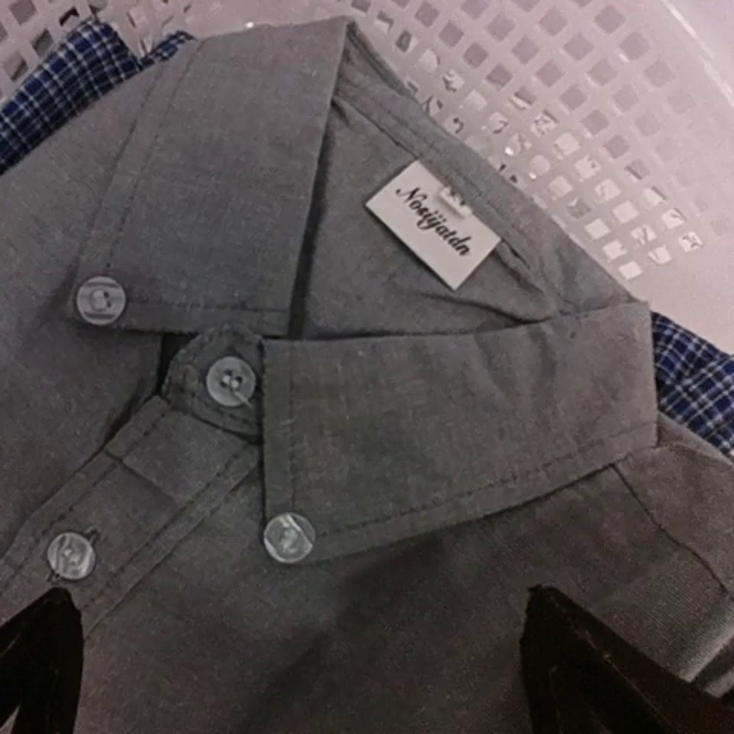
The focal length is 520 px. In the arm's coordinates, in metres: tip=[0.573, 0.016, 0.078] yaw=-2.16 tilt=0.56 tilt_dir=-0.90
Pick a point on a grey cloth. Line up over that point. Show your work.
Grey cloth: pixel (474, 450)
Going straight down, the gripper lands at: (283, 582)
Offset right in the picture ≈ 0.047 m
Offset up in the picture ≈ 0.032 m
Picture right, in the arm's axes = (cos(yaw), sin(yaw)) = (cos(-2.16), sin(-2.16)) = (-0.556, -0.831)
Picture up, in the arm's axes = (-sin(yaw), cos(yaw)) = (0.831, -0.556)
Move = offset right * picture right + offset up * picture up = 0.047 * (-0.556, -0.831) + 0.032 * (0.831, -0.556) = (0.000, -0.057) m
New position = tip + move = (0.573, 0.016) + (0.000, -0.057) = (0.573, -0.041) m
Distance to move = sqrt(0.000^2 + (-0.057)^2) = 0.057 m
Lined up before moving (within 0.02 m)? 0.057 >= 0.02, so no
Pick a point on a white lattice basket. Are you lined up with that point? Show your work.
White lattice basket: pixel (600, 103)
Going straight down, the gripper lands at: (283, 582)
Offset right in the picture ≈ 0.098 m
Offset up in the picture ≈ 0.135 m
Picture right, in the arm's axes = (cos(yaw), sin(yaw)) = (cos(-2.16), sin(-2.16)) = (-0.556, -0.831)
Picture up, in the arm's axes = (-sin(yaw), cos(yaw)) = (0.831, -0.556)
Move = offset right * picture right + offset up * picture up = 0.098 * (-0.556, -0.831) + 0.135 * (0.831, -0.556) = (0.058, -0.156) m
New position = tip + move = (0.573, 0.016) + (0.058, -0.156) = (0.631, -0.140) m
Distance to move = sqrt(0.058^2 + (-0.156)^2) = 0.166 m
Lined up (within 0.02 m)? 0.166 >= 0.02, so no
